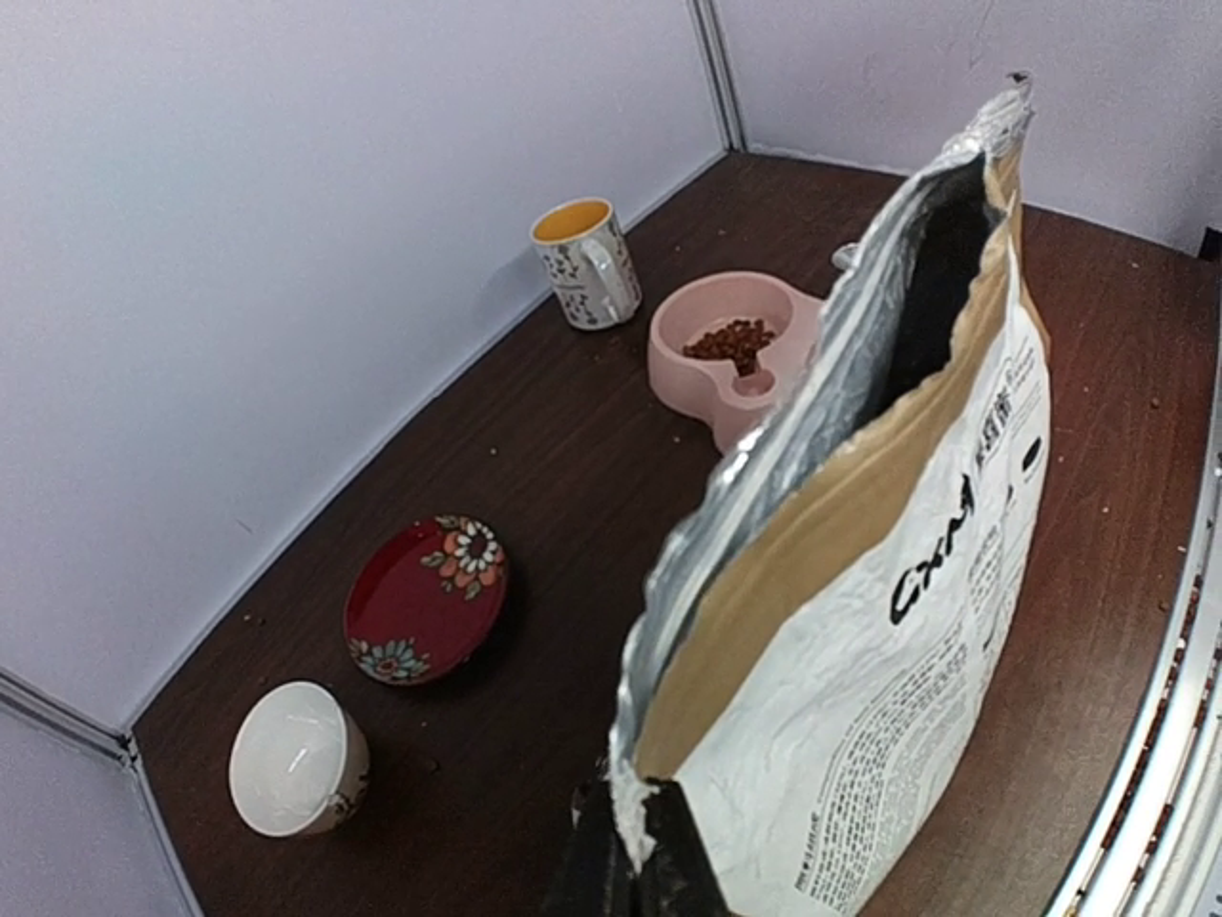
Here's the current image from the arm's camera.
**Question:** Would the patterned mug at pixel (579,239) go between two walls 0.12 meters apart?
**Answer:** Yes.

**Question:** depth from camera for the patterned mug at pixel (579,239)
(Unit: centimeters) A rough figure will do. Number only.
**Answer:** 58

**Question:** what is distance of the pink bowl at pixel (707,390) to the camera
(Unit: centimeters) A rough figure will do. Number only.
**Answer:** 52

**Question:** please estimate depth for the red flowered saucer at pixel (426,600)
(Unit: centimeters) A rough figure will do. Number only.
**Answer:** 51

